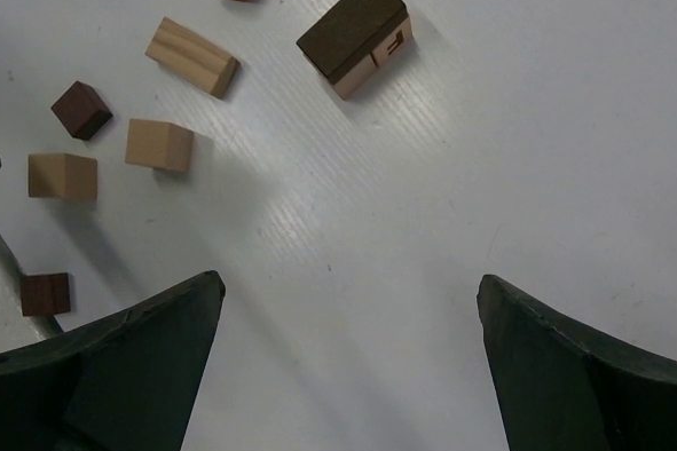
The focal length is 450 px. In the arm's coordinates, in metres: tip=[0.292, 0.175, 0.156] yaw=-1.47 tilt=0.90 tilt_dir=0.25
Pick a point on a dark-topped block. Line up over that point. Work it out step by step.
Dark-topped block: pixel (355, 31)
Where the gripper would land: (398, 259)
Offset right in the image ≈ -0.020 m
Offset up in the image ≈ 0.131 m
Image right, in the arm's axes = (cos(yaw), sin(yaw)) = (cos(-1.47), sin(-1.47)) = (0.101, -0.995)
Image up, in the arm's axes = (-sin(yaw), cos(yaw)) = (0.995, 0.101)
Move = offset right · image right + offset up · image up = -0.020 · (0.101, -0.995) + 0.131 · (0.995, 0.101) = (0.128, 0.033) m
Target = tip + move = (0.292, 0.175) + (0.128, 0.033) = (0.420, 0.208) m
Distance to move = √(0.128² + 0.033²) = 0.132 m
Already lined up (within 0.02 m)? 0.132 ≥ 0.02, so no
